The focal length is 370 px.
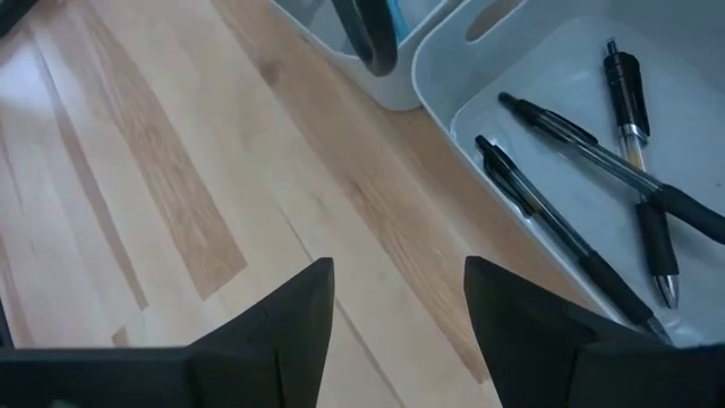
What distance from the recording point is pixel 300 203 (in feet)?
0.854

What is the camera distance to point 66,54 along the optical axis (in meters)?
0.369

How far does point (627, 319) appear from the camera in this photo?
0.603ft

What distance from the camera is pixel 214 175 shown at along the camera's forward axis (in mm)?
287

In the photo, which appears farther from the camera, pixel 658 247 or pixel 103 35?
pixel 103 35

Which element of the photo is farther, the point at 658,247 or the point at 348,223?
the point at 348,223

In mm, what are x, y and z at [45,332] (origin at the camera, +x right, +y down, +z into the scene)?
(-270, 107, 310)

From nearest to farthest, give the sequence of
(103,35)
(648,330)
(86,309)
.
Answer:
(648,330) < (86,309) < (103,35)

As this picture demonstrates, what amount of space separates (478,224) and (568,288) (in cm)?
5.9

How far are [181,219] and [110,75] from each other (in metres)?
0.174

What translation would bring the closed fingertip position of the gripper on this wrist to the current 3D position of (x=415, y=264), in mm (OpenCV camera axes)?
(22, 18, 120)

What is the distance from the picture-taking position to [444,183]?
23.2 centimetres

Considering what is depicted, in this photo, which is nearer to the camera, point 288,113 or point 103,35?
point 288,113

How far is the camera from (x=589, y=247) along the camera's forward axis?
0.632 feet

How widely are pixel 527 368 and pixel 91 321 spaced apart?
1.136 feet

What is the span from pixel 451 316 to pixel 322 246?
0.094 meters

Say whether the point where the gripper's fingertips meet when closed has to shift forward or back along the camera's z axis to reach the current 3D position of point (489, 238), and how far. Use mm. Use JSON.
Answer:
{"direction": "forward", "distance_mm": 110}

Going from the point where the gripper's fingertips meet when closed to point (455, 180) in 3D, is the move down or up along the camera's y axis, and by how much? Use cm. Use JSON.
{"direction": "up", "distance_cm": 3.5}

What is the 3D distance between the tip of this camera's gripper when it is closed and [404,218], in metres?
0.129

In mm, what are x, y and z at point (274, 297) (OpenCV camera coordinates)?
(-19, 19, 78)

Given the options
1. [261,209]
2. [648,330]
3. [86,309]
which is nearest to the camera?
[648,330]

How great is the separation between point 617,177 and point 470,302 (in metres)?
0.148

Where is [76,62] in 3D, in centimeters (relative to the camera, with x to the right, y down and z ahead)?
(-28.5, -14.3, 36.2)

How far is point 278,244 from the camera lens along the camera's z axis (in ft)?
0.852

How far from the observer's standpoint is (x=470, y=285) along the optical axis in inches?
3.90

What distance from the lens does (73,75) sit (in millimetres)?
360

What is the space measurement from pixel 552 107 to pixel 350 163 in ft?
0.426
